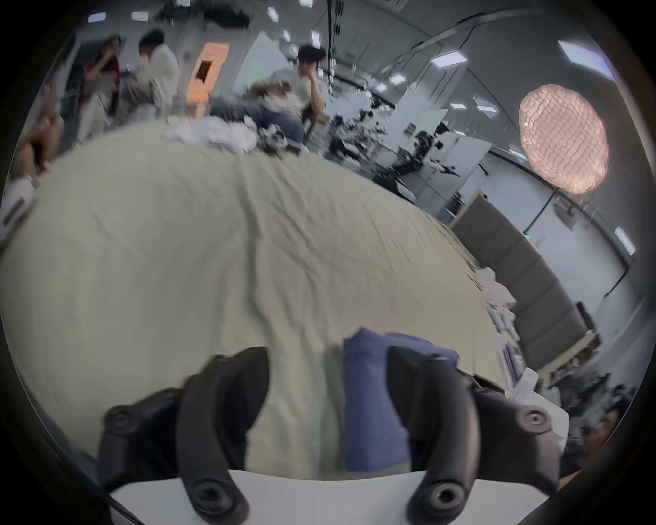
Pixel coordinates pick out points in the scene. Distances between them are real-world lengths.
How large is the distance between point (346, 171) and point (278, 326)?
0.888m

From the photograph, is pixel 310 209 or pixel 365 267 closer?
pixel 365 267

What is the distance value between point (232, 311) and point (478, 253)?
1.301 metres

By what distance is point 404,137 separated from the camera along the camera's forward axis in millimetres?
4685

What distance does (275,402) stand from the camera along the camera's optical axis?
14.4cm

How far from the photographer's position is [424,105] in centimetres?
397.5

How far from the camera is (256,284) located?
0.743 ft

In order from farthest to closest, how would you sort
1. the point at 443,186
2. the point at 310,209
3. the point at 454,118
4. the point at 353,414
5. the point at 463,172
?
the point at 454,118 > the point at 443,186 > the point at 463,172 > the point at 310,209 > the point at 353,414

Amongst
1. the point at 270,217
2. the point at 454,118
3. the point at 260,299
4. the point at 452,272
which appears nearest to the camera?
the point at 260,299

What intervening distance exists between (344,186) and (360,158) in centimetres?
357.0

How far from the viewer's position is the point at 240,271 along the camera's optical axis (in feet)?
0.749

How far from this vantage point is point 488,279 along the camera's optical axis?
0.726 meters

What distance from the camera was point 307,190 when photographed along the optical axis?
496 millimetres

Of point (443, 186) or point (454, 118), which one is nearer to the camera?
point (443, 186)

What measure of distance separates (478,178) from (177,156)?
30.510 feet

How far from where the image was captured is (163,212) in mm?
223

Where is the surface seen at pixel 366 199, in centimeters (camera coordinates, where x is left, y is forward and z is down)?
(-14.1, 69.3, -23.9)

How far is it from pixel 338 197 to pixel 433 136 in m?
2.601

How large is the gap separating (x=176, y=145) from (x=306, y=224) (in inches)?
19.26

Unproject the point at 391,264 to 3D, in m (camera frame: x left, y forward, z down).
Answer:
(-0.145, 0.428, 0.003)

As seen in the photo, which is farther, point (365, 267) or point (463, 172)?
point (463, 172)

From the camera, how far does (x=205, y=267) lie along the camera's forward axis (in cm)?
20.6

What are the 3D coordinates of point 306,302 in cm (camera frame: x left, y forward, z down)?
(2.7, 24.4, 5.1)
